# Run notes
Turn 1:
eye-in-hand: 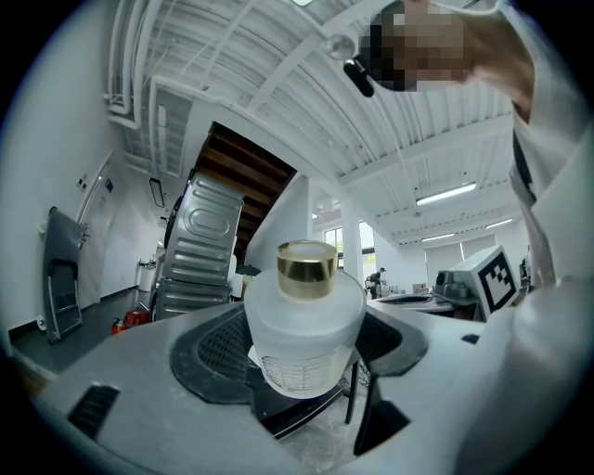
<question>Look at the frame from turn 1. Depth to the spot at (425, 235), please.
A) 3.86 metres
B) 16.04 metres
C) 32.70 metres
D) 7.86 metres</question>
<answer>A)</answer>
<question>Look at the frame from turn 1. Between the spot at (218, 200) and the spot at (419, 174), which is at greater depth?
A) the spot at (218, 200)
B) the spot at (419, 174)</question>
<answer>B)</answer>
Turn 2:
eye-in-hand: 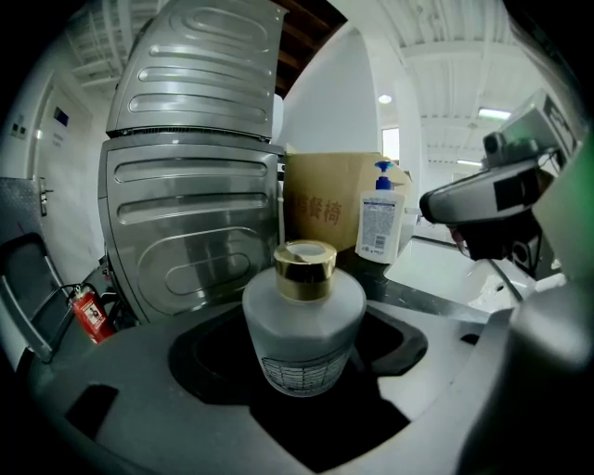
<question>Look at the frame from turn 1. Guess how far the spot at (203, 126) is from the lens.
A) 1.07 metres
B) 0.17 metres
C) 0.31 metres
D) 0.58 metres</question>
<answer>A)</answer>
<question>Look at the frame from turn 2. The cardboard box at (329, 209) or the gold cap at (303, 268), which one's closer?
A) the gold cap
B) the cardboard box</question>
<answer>A)</answer>
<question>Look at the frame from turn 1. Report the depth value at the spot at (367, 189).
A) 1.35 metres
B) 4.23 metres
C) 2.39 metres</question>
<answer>C)</answer>
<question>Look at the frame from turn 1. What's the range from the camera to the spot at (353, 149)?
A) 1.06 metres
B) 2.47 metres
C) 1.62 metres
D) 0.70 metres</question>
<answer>C)</answer>
